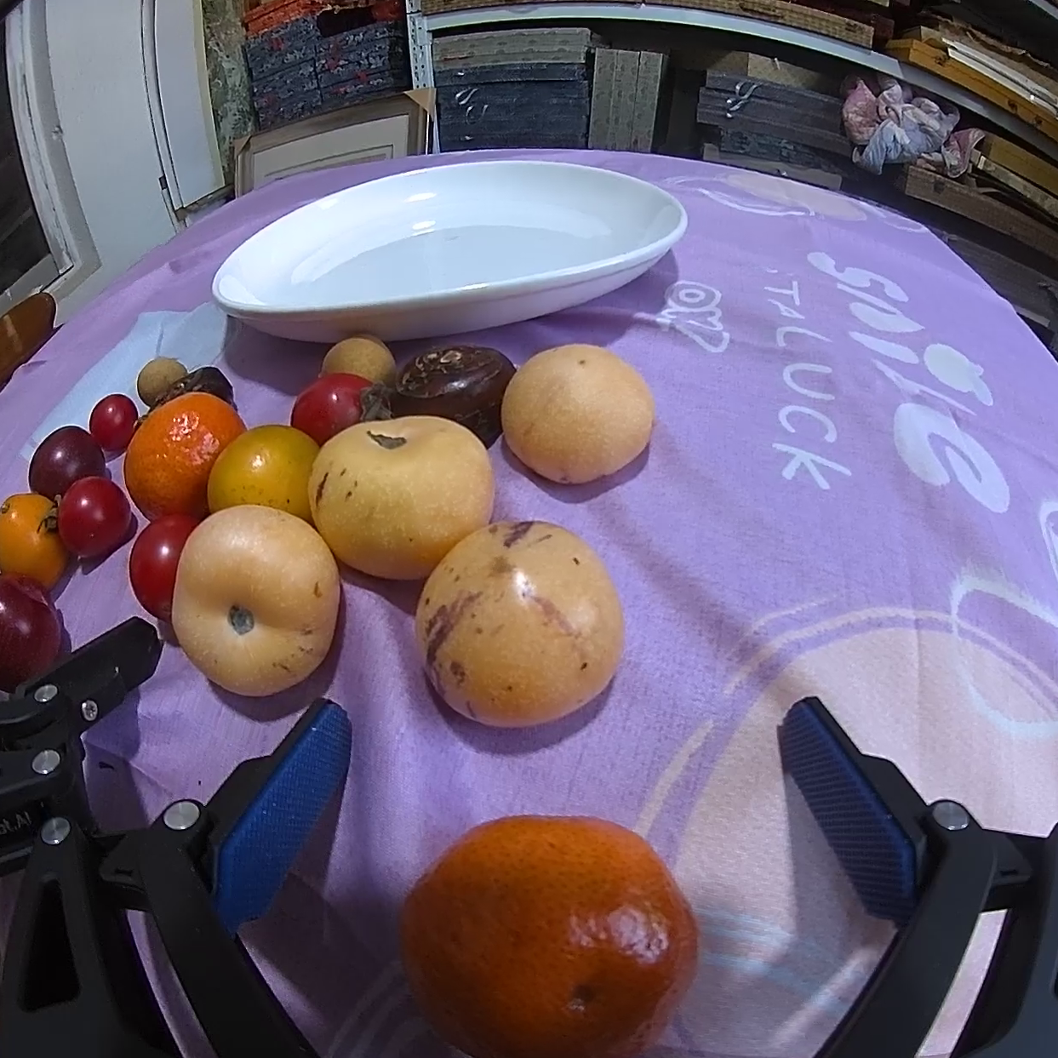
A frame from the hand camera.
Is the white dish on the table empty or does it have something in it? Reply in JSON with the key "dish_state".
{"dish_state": "empty"}
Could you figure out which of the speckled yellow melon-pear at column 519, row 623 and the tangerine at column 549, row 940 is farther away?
My answer is the speckled yellow melon-pear.
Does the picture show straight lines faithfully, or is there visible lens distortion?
Visible wide-angle lens distortion
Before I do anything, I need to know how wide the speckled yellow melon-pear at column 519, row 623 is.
4.1 cm wide.
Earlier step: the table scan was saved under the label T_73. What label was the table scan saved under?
T_73
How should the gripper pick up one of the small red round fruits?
Grip it gently to avoid crushing it
